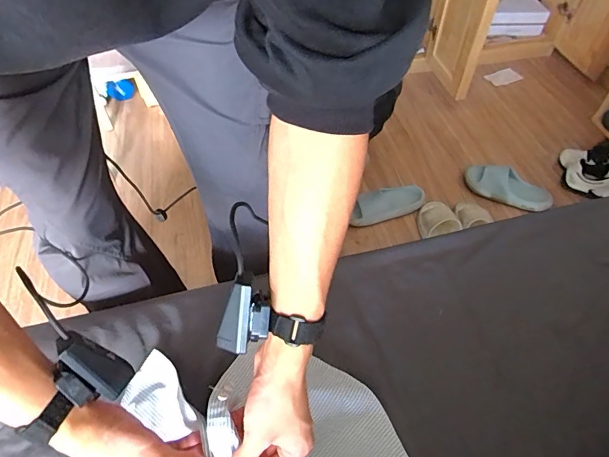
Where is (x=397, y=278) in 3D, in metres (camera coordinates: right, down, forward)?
(0.150, 0.080, 0.670)

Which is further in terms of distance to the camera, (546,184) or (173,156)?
(173,156)

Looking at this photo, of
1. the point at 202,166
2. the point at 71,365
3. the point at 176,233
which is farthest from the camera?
the point at 176,233

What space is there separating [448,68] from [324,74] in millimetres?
1525

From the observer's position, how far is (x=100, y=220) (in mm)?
606

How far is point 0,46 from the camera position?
0.934 ft

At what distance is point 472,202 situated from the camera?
4.269ft

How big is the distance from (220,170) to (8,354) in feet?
1.267

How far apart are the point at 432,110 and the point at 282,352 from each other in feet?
4.922

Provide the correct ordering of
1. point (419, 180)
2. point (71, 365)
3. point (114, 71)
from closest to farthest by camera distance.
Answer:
1. point (71, 365)
2. point (114, 71)
3. point (419, 180)

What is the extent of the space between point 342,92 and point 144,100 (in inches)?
61.72

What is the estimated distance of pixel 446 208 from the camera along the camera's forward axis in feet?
4.111

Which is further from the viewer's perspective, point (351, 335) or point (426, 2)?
point (351, 335)

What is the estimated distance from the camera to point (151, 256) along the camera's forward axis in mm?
781

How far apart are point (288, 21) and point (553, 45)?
205.0 centimetres

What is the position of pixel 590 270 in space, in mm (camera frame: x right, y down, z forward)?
(473, 70, 687)

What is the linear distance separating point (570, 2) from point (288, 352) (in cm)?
208.5

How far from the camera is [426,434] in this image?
51.5 centimetres

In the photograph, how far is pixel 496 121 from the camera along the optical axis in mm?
1585

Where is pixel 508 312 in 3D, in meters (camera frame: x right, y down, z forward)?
(0.309, 0.128, 0.630)

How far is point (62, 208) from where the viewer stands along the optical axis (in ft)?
1.823

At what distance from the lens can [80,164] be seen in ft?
1.810

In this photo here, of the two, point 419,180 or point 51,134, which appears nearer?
point 51,134
